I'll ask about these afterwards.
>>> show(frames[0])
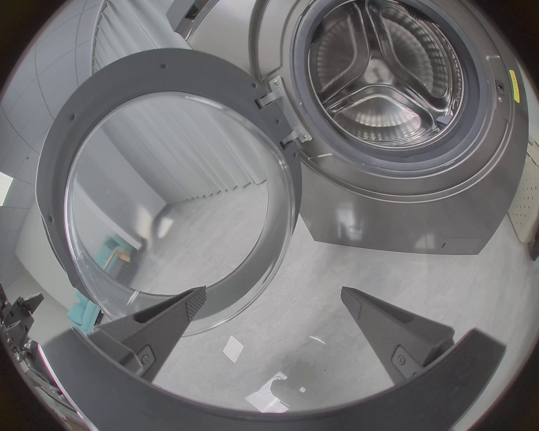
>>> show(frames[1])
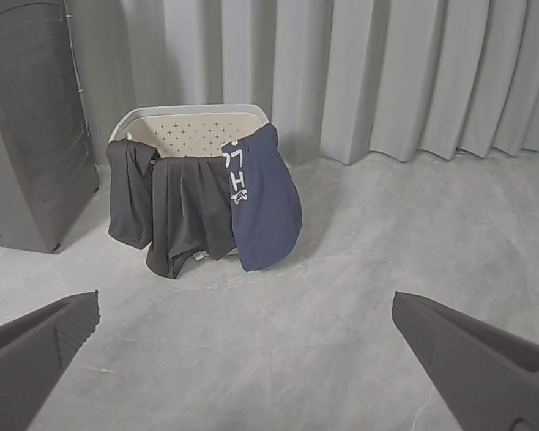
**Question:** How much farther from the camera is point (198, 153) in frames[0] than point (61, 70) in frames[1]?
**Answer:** 18.6 inches

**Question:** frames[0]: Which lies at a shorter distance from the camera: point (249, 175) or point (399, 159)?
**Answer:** Point (399, 159)

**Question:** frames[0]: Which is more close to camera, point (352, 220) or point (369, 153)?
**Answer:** Point (369, 153)

